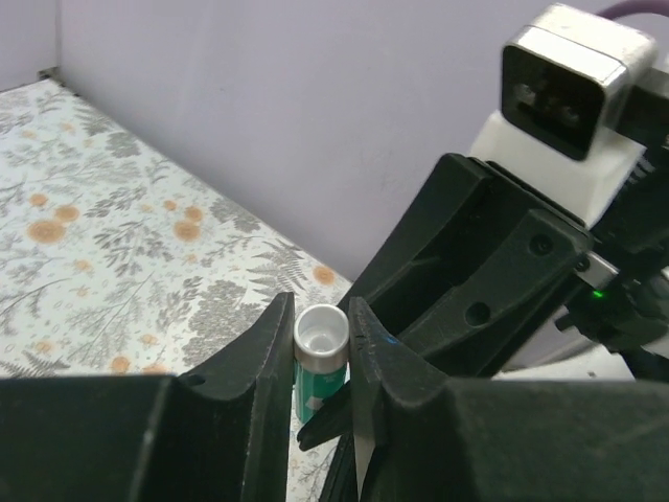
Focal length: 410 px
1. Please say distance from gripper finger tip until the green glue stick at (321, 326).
3.0 cm, roughly.
